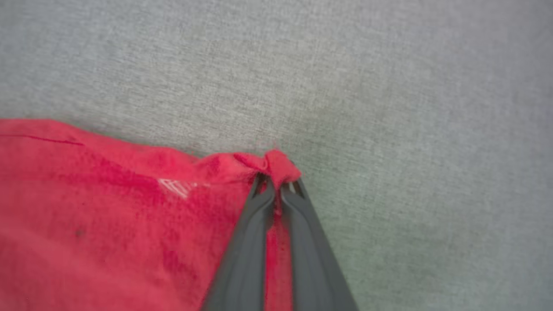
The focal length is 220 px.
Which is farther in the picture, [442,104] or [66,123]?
[442,104]

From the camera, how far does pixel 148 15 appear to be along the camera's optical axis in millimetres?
114

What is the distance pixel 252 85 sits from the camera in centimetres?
11.6

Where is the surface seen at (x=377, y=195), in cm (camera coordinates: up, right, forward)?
(-2.2, 5.6, 11.9)

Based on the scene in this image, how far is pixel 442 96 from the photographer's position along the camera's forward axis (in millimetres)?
129

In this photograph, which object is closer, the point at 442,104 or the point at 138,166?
the point at 138,166

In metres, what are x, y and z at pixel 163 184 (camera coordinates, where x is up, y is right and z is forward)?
(-0.014, -0.056, 0.105)

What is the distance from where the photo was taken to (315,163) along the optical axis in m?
0.116

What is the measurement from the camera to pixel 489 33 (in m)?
0.139

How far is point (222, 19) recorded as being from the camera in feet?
0.388

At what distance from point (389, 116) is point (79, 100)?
0.168 metres

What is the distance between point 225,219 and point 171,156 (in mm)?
40

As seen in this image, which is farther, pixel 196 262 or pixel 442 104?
pixel 442 104

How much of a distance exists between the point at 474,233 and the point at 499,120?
7.4 cm

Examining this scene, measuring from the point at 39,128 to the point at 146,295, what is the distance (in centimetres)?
9.8

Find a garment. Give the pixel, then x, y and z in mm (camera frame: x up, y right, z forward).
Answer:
(104, 209), at (-26, -84, 102)

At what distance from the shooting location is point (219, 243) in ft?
0.345

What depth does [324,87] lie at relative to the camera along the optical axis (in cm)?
12.0
